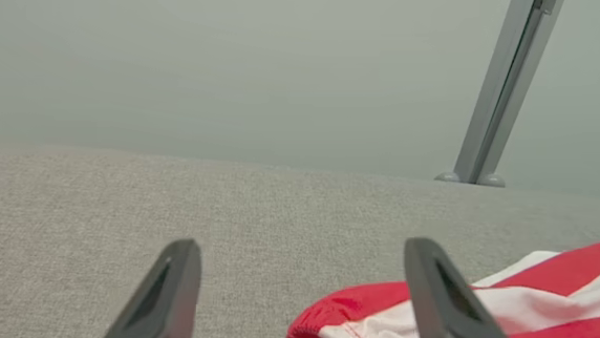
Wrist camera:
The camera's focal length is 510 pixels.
is the spot at pixel (475, 193) nearer to camera compared to the spot at pixel (475, 255)
nope
Give me the depth of the spot at pixel (337, 147).
roughly 0.712 m
Work out how far the spot at pixel (541, 35) is from the camera's viewpoint.
roughly 0.664 m
Let me know the depth of the spot at pixel (494, 37).
roughly 0.657 m
What is the Euclidean distance between the spot at pixel (475, 193) and the spot at pixel (50, 304)?
roughly 0.319 m
Need the closer of the spot at pixel (30, 74) and the spot at pixel (50, 304) to the camera.
the spot at pixel (50, 304)
